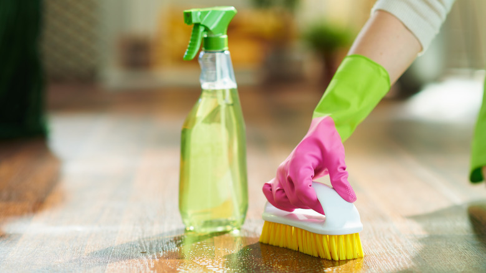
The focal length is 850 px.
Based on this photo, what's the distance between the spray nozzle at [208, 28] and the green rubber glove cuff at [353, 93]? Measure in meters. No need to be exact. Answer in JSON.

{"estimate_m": 0.20}

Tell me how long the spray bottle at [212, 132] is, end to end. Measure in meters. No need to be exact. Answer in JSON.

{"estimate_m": 0.28}

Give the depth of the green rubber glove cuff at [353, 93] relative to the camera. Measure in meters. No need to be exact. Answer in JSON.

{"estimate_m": 1.07}

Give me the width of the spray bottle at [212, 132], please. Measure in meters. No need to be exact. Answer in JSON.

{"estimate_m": 0.08}

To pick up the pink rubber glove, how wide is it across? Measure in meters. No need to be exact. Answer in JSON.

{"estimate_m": 0.09}

